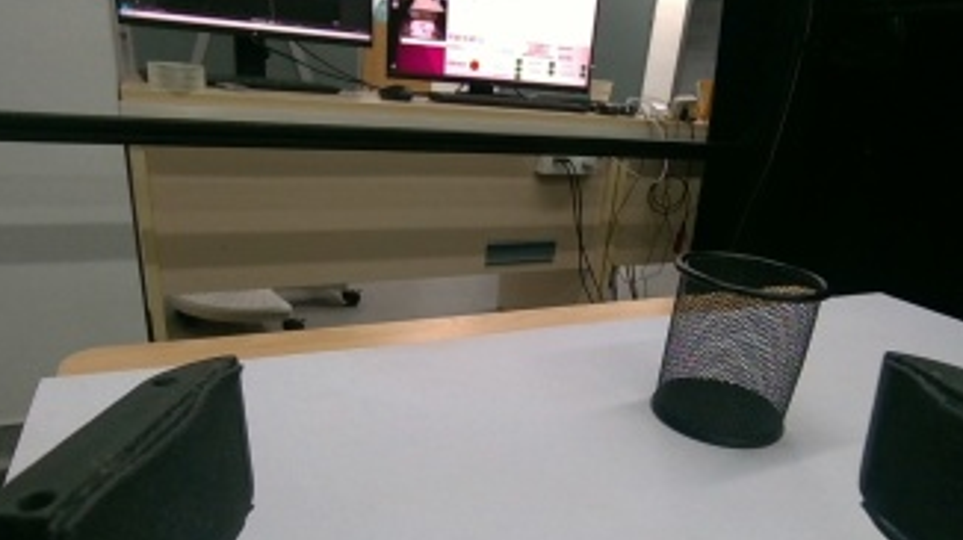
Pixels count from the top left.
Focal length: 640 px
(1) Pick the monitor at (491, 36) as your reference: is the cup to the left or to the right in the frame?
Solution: right
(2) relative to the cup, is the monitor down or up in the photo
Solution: up
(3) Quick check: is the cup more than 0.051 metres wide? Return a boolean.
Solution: True
